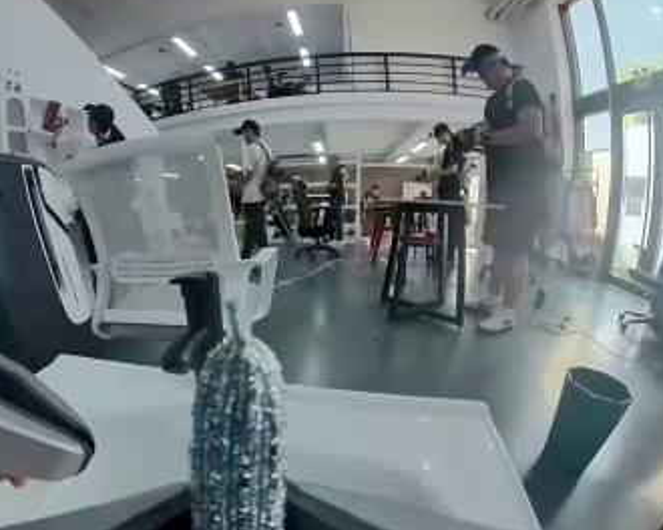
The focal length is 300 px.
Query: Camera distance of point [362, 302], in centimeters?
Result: 249.0 cm.
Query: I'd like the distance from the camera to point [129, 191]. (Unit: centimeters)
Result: 67.8 cm.
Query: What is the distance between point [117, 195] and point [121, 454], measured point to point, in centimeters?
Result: 67.3 cm.
